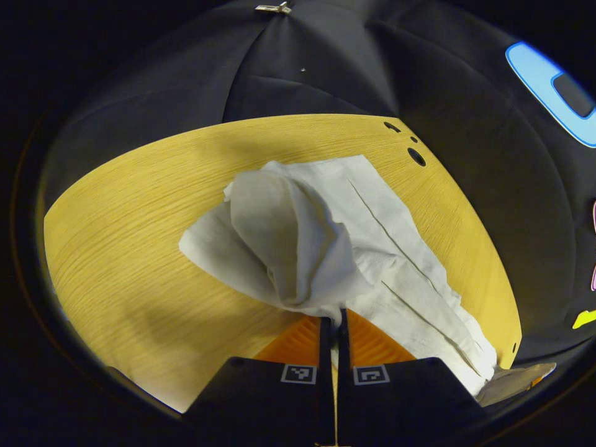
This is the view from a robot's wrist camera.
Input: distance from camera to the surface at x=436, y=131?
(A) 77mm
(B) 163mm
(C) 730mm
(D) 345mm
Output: D
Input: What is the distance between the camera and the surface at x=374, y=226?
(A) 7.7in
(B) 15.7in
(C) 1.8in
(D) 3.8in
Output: A
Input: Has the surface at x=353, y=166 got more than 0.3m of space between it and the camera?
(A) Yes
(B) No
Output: B
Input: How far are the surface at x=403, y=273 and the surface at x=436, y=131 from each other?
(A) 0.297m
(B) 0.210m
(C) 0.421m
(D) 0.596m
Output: C
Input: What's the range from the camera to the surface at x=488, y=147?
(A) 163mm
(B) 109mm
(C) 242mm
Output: C
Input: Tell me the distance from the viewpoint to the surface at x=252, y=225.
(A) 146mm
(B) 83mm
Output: A
